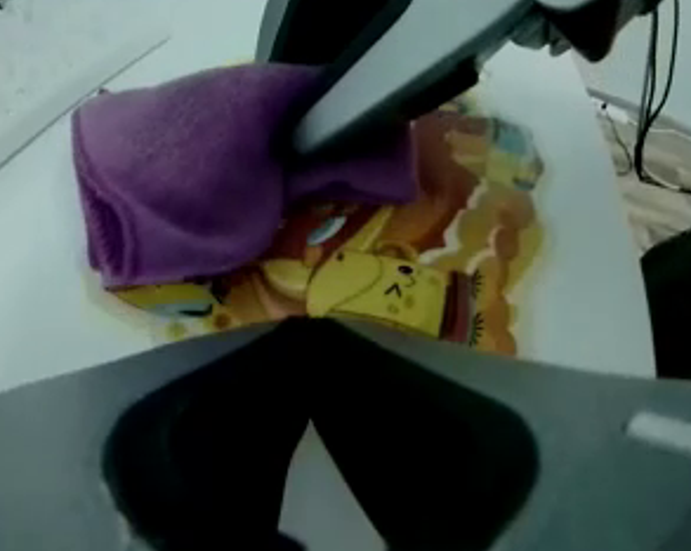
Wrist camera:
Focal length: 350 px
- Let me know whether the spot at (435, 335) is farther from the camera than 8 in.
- No
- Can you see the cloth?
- Yes
